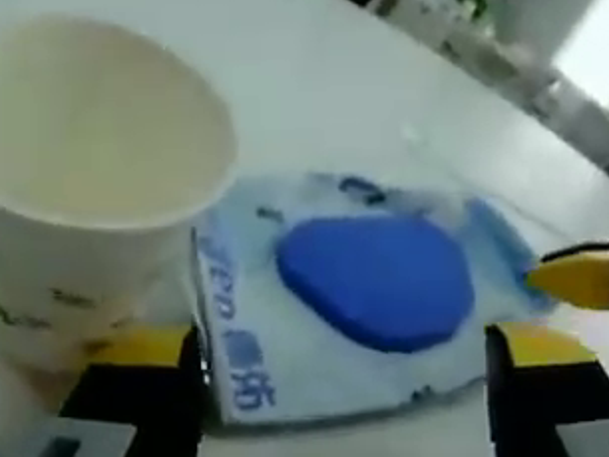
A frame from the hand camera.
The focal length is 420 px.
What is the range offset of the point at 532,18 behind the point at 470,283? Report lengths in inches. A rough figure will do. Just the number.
154
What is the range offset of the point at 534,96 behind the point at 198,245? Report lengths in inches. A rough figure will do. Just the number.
91
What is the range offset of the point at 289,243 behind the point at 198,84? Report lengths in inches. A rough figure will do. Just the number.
3
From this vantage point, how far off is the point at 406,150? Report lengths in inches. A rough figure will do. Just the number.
14
